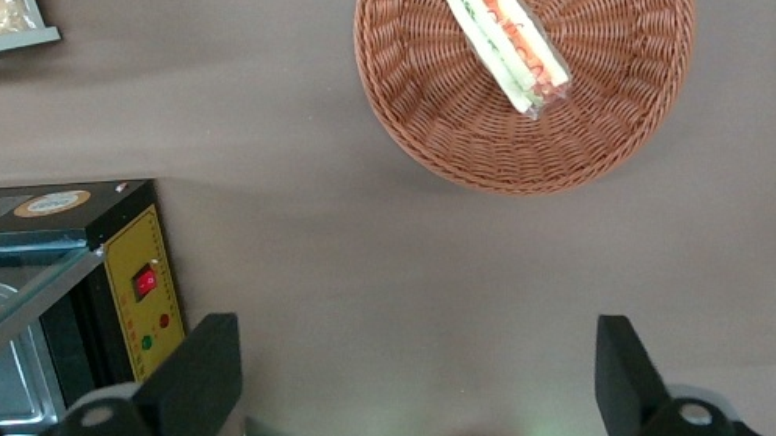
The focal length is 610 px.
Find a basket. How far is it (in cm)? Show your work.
Position in the image: (419, 124)
Edge pixels: (357, 8), (692, 39)
Apparent span = √((692 - 357)² + (39 - 8)²) = 336 px
Physical span ≈ 28.9 cm
Distance from the camera = focal length × physical span / apparent span = 610 × 28.9 / 336 = 52.5 cm
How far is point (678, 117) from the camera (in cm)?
60.0
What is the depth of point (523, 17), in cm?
48.5
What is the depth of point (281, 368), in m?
0.684
